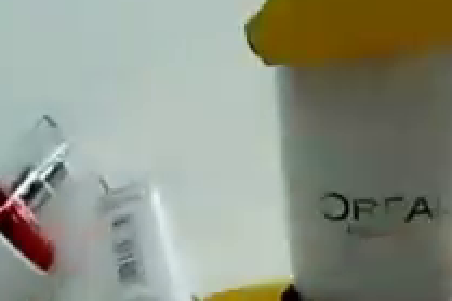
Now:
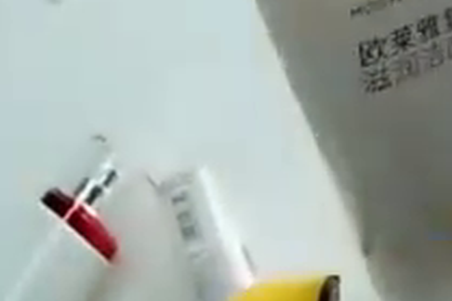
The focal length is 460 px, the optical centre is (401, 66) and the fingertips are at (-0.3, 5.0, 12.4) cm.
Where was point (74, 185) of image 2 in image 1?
[14, 174]
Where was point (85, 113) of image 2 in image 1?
[48, 85]
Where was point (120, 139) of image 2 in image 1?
[72, 127]
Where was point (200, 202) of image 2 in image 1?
[146, 227]
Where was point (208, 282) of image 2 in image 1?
out of view
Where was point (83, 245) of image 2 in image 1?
[10, 251]
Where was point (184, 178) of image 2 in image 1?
[134, 191]
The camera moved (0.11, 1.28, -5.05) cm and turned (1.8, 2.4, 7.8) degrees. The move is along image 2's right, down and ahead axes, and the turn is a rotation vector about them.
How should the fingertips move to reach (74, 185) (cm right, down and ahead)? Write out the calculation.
Same point in image 1: (14, 174)
Lens distortion: too large to triangulate
Depth ≈ 17.2 cm
Right of the camera ≈ -15.5 cm
Down from the camera ≈ 5.6 cm
Offset = (right, down, depth) - fingertips = (-15.5, 5.6, 17.2) - (-0.3, 5.0, 12.4) = (-15.2, 0.6, 4.8) cm
Between the fingers? no
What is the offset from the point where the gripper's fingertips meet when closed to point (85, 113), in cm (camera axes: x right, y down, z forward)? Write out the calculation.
Same point in image 1: (48, 85)
Lens distortion: too large to triangulate
Depth ≈ 25.2 cm
Right of the camera ≈ -21.0 cm
Down from the camera ≈ 3.1 cm
Offset = (right, down, depth) - fingertips = (-21.0, 3.1, 25.2) - (-0.3, 5.0, 12.4) = (-20.7, -1.9, 12.8) cm
Between the fingers? no
